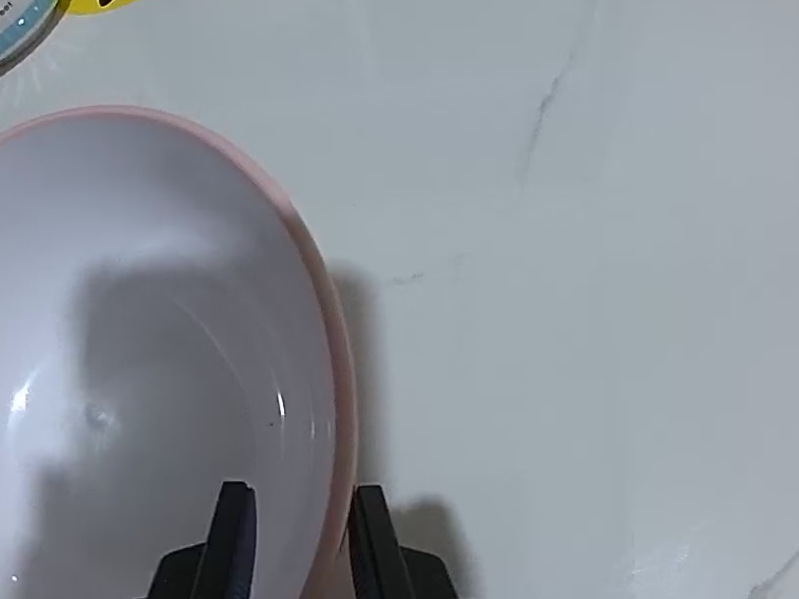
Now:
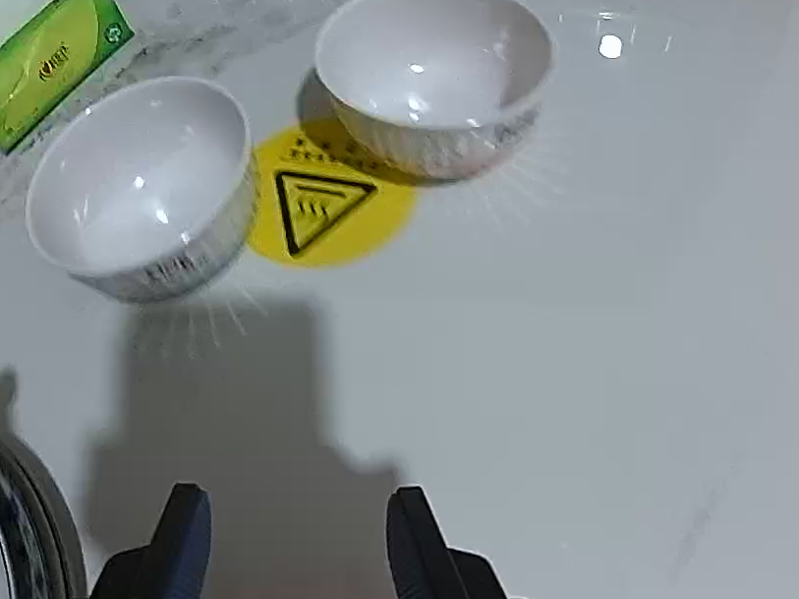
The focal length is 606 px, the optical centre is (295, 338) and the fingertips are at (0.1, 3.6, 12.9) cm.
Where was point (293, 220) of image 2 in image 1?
out of view
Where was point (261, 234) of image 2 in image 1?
[78, 1]
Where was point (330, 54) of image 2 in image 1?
out of view
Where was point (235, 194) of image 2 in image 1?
out of view
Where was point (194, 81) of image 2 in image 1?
out of view
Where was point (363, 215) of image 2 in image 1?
out of view
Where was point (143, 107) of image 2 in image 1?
out of view
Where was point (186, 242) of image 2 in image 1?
out of view
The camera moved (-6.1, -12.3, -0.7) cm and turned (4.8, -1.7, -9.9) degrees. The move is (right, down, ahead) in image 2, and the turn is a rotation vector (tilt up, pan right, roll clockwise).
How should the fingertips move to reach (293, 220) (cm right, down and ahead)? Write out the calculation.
Match in image 1: out of view, so can't triangulate
Depth by eye: about 30.0 cm
Right of the camera = (x - centre x) * depth / focal length = (293 - 295) * 30.0 / 606 = -0.1 cm
Down from the camera = (y - centre y) * depth / focal length = (220 - 338) * 30.0 / 606 = -5.8 cm
Offset = (right, down, depth) - fingertips = (-0.1, -5.8, 30.0) - (0.1, 3.6, 12.9) = (-0.2, -9.4, 17.1) cm
Between the fingers? no
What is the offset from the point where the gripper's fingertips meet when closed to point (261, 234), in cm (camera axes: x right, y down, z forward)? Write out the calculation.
Match in image 1: (78, 1)
Lens distortion: too large to triangulate
Depth by eye: about 30.0 cm
Right of the camera = (x - centre x) * depth / focal length = (261 - 295) * 30.0 / 606 = -1.7 cm
Down from the camera = (y - centre y) * depth / focal length = (234 - 338) * 30.0 / 606 = -5.1 cm
Offset = (right, down, depth) - fingertips = (-1.7, -5.1, 30.0) - (0.1, 3.6, 12.9) = (-1.8, -8.7, 17.1) cm
Between the fingers? no
